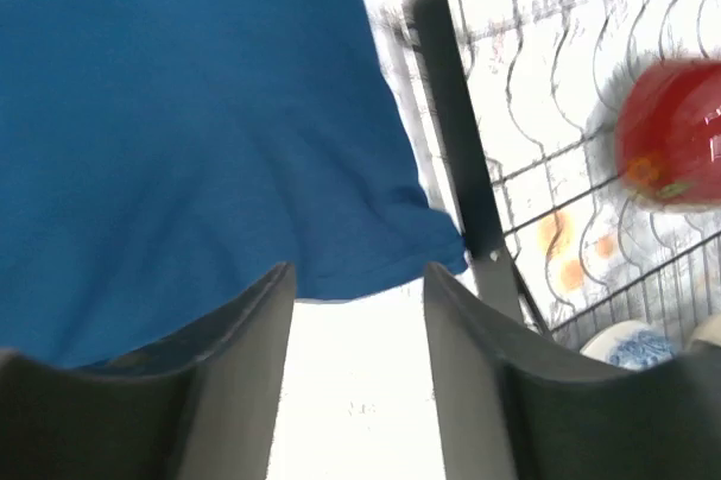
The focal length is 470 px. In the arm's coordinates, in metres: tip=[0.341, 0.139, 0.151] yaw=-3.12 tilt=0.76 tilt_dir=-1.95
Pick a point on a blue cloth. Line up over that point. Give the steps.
Blue cloth: at (190, 124)
Where the gripper would land: (281, 206)
Gap right in the image ~ -0.047 m
Gap up in the image ~ 0.047 m
Image right, in the arm's axes = (cos(yaw), sin(yaw)) = (cos(-3.12), sin(-3.12)) = (-1.000, -0.022)
Image up, in the arm's axes = (-sin(yaw), cos(yaw)) = (0.022, -1.000)
Move = gap right * image right + gap up * image up = -0.047 * (-1.000, -0.022) + 0.047 * (0.022, -1.000) = (0.048, -0.046) m
New position = tip + move = (0.341, 0.139) + (0.048, -0.046) = (0.389, 0.093) m
Length of the move = sqrt(0.048**2 + (-0.046)**2) = 0.066 m
Already lined up (within 0.02 m)? 0.066 >= 0.02, so no
